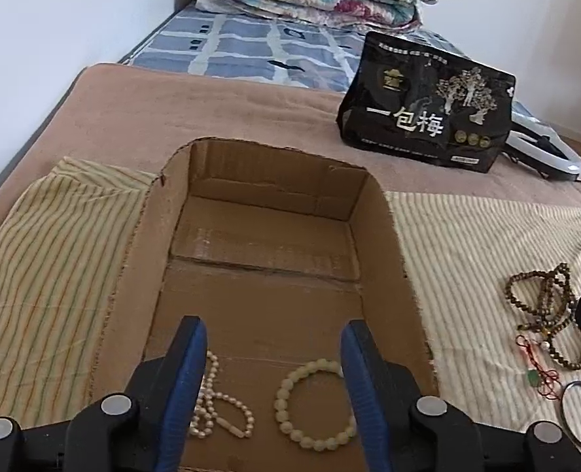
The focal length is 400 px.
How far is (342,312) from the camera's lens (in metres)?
0.297

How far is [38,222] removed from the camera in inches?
11.77

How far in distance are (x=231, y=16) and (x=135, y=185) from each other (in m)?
0.897

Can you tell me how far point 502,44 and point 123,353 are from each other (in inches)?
78.77

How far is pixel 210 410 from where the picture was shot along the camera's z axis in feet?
0.712

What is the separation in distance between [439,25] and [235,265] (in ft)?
5.569

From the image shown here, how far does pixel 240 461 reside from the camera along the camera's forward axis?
0.662 feet

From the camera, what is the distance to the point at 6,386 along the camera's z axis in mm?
198

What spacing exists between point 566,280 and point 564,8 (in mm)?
1879

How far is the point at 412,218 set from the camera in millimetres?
413

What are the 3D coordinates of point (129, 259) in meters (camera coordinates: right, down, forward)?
(-0.093, 0.014, 0.222)

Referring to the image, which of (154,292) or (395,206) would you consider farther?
(395,206)

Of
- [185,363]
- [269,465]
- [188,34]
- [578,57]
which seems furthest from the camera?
[578,57]

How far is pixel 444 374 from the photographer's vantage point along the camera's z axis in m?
0.277

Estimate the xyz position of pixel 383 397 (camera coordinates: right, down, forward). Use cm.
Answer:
(2.1, 3.5, 8.2)

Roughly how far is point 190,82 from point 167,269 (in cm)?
37.2

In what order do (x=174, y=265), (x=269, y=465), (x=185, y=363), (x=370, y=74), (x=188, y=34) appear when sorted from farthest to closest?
1. (x=188, y=34)
2. (x=370, y=74)
3. (x=174, y=265)
4. (x=269, y=465)
5. (x=185, y=363)

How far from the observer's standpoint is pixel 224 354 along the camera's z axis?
252 millimetres

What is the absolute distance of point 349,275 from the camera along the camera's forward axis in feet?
1.069

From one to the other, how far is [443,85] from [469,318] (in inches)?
12.24

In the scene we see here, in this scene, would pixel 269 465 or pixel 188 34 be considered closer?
pixel 269 465

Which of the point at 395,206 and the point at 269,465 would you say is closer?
the point at 269,465

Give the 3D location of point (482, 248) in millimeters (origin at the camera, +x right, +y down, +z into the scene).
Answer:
(206, 14, 399)
